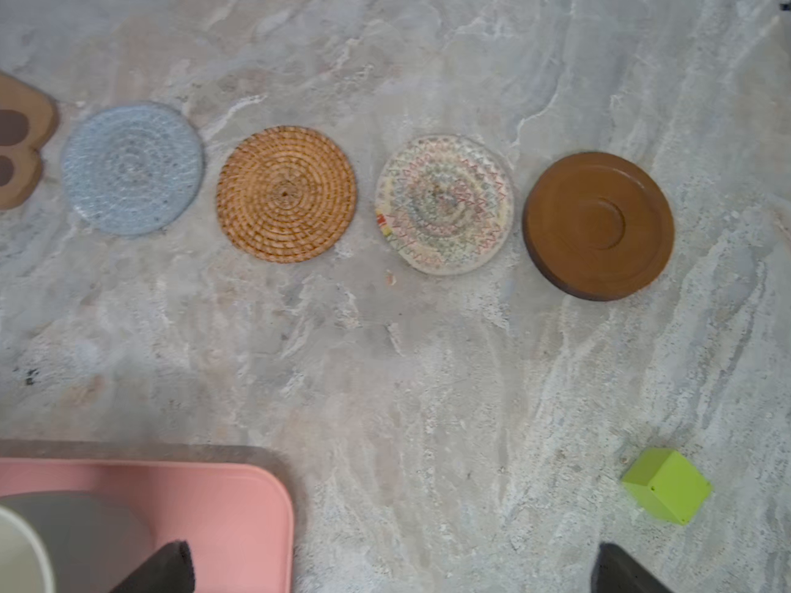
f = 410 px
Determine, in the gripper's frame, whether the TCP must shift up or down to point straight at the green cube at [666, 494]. down
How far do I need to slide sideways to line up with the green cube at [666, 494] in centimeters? 16.9 cm to the right
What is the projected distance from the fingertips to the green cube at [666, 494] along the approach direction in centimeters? about 11.9 cm
